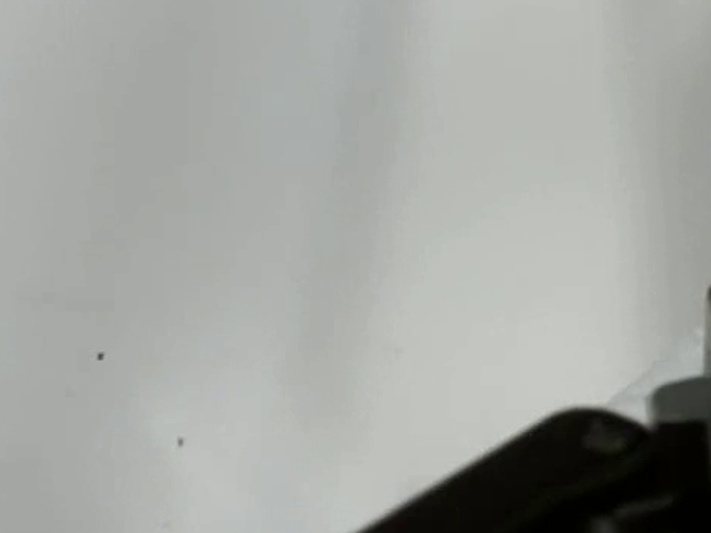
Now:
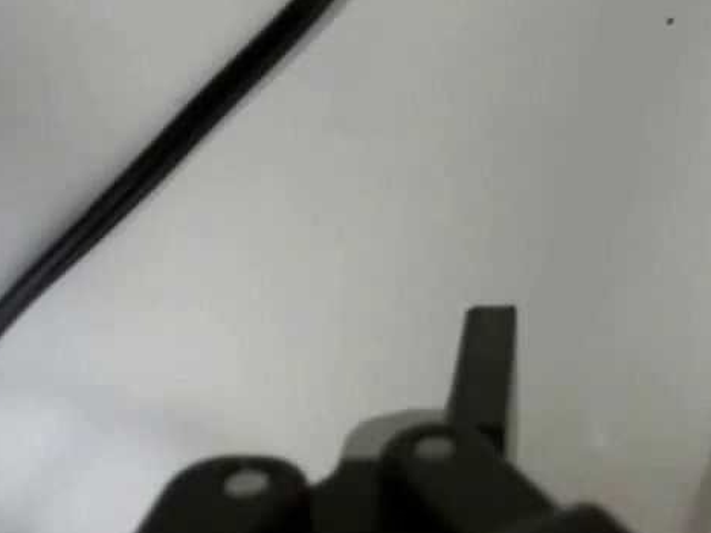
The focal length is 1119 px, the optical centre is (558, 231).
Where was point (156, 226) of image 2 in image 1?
out of view
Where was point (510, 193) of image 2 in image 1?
out of view
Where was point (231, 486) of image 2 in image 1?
on the gripper
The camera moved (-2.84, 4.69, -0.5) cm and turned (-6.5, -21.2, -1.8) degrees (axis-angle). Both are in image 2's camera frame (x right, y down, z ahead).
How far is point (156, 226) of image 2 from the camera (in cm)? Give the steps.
Match in image 1: out of view, so can't triangulate
Depth ≈ 27.8 cm
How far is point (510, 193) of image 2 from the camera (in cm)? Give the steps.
Match in image 1: out of view, so can't triangulate
Depth ≈ 27.6 cm
